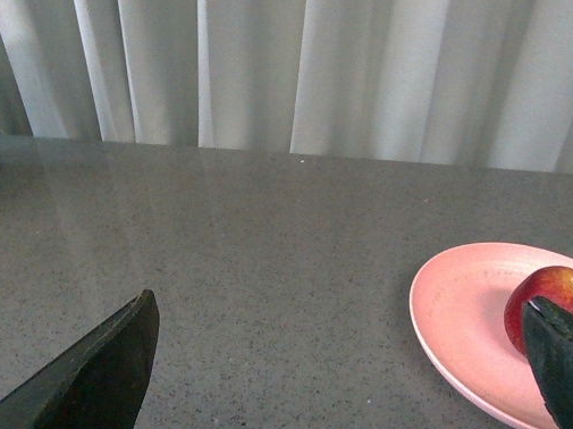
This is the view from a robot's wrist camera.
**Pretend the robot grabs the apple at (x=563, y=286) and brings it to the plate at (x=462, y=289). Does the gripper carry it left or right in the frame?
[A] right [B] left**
B

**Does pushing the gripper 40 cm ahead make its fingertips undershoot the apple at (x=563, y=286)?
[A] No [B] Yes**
A

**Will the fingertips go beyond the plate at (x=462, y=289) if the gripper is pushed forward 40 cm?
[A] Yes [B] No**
A

